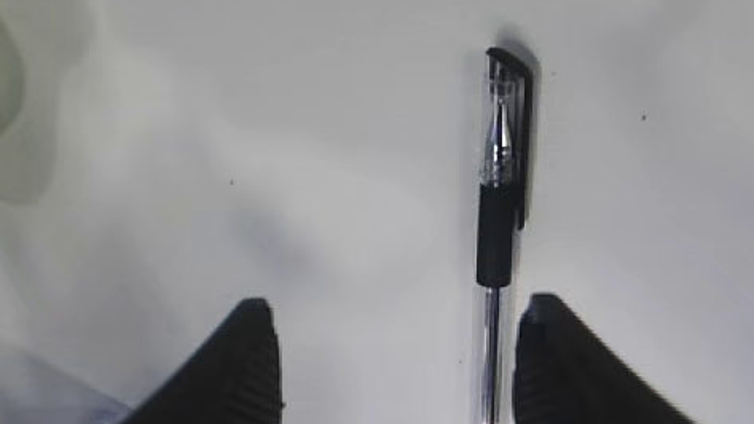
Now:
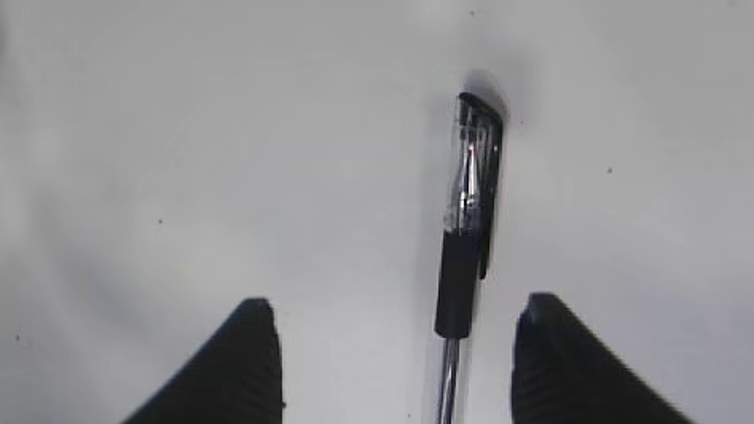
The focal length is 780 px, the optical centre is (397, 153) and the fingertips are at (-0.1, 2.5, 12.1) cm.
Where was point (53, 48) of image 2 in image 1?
[135, 30]
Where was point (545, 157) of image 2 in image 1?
[577, 108]
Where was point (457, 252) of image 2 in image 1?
[493, 204]
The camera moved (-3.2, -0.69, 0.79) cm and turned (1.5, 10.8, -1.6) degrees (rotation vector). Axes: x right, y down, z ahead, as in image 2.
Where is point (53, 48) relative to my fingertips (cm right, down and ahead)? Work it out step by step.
In image 1: (135, 30)
Lens distortion: small
With the camera's turn undone = (135, 30) rotated by (-1.5, -10.8, 1.6) degrees = (-37, 31)
Disparity in x = -37 - 53 = -90 px
Pixels from centre = -37 - 397 = -434 px
Depth = (focal length * move right - pixels from centre * move ahead) / disparity = (780 * (-3.2) - (-434) * 0.79) / (-90) = (-2496 - (-342.86)) / (-90) = -2153.14 / (-90) = 23.9 cm
Right of the camera = (x - centre x) * depth / focal length = (53 - 397) * 23.9 / 780 = -10.5 cm
Down from the camera = (y - centre y) * depth / focal length = (48 - 153) * 23.9 / 780 = -3.2 cm
Offset = (right, down, depth) - fingertips = (-10.5, -3.2, 23.9) - (-0.1, 2.5, 12.1) = (-10.4, -5.7, 11.8) cm
Would closing now pinch that exact spot? no
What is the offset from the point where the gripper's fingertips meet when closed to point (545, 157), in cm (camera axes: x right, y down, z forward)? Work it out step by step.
In image 1: (577, 108)
Lens distortion: small
With the camera's turn undone = (577, 108) rotated by (-1.5, -10.8, 1.6) degrees = (428, 132)
Disparity in x = 428 - 545 = -117 px
Pixels from centre = 428 - 397 = 31 px
Depth = (focal length * move right - pixels from centre * move ahead) / disparity = (780 * (-3.2) - 31 * 0.79) / (-117) = (-2496 - 24.49) / (-117) = -2520.49 / (-117) = 21.5 cm
Right of the camera = (x - centre x) * depth / focal length = (545 - 397) * 21.5 / 780 = 4.1 cm
Down from the camera = (y - centre y) * depth / focal length = (157 - 153) * 21.5 / 780 = 0.1 cm
Offset = (right, down, depth) - fingertips = (4.1, 0.1, 21.5) - (-0.1, 2.5, 12.1) = (4.2, -2.4, 9.4) cm
Would closing now pinch that exact spot? no
